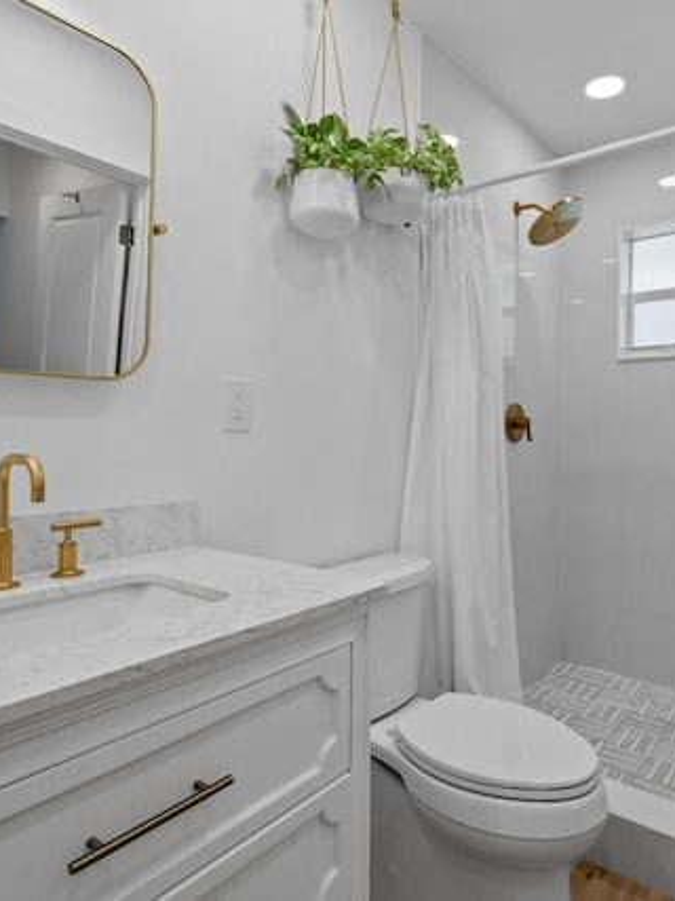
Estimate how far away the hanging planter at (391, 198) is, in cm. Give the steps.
Opposite edges: (360, 191), (431, 191)
True span: about 19.7 cm
Span in the image = 431 - 360 = 71 px
Focal length: about 620 px
Depth = focal length * true span / span in the image = 620 * 19.7 / 71 = 172.0 cm
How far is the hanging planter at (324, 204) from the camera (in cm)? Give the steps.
Opposite edges: (287, 204), (359, 204)
True span: about 17.9 cm
Span in the image = 359 - 287 = 72 px
Depth = focal length * true span / span in the image = 620 * 17.9 / 72 = 154.1 cm
